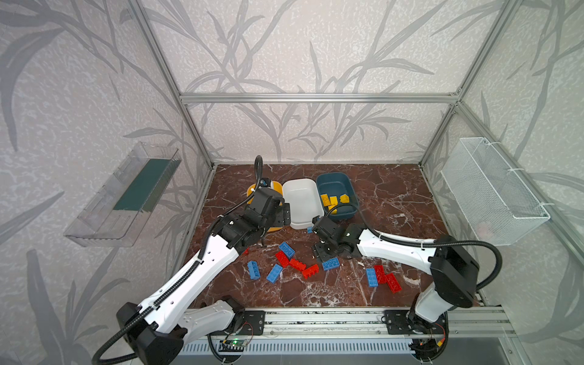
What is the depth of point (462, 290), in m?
0.434
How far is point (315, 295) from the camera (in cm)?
80.9
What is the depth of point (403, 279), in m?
0.845
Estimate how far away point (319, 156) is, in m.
1.242
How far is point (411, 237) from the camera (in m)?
0.958
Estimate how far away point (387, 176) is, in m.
1.177
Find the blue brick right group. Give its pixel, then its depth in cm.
(371, 276), 83.9 cm
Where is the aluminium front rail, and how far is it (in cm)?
(463, 321), 76.2 cm
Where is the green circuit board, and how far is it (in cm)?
(237, 345), 71.1 cm
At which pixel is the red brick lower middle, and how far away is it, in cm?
(310, 272), 83.6 cm
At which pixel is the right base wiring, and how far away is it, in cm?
(430, 347), 71.7 cm
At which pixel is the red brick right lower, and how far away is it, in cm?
(394, 285), 81.3 cm
